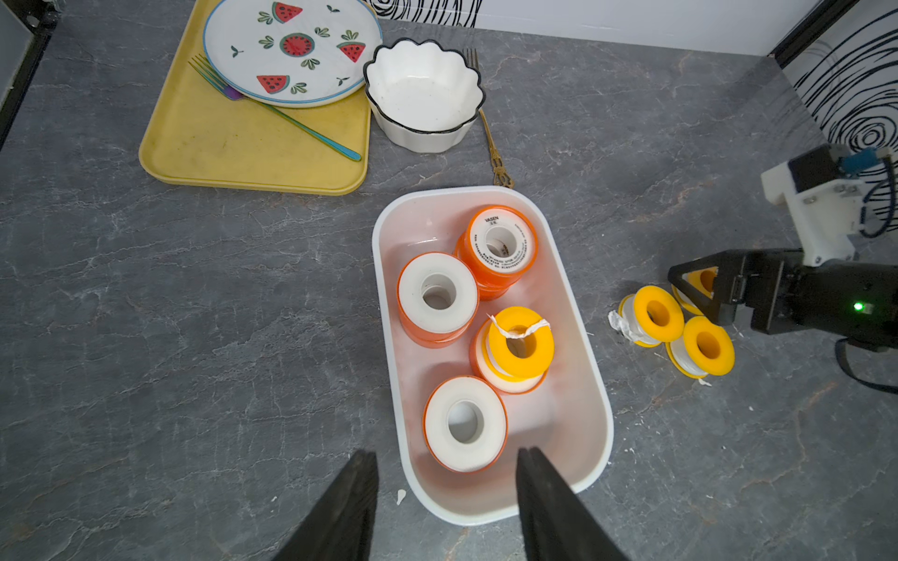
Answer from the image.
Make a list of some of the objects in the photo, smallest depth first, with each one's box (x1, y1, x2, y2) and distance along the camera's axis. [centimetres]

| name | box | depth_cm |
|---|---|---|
| orange tape roll | [422, 376, 508, 473] | 27.3 |
| orange tape roll | [469, 319, 548, 395] | 27.9 |
| white plastic bin | [372, 186, 613, 525] | 28.2 |
| orange tape roll | [397, 252, 479, 348] | 29.2 |
| orange tape roll | [455, 206, 538, 301] | 30.7 |
| yellow tray | [139, 0, 370, 195] | 34.1 |
| teal fork | [188, 55, 362, 162] | 36.8 |
| gold fork | [464, 48, 515, 189] | 38.9 |
| white scalloped bowl | [364, 38, 485, 153] | 40.6 |

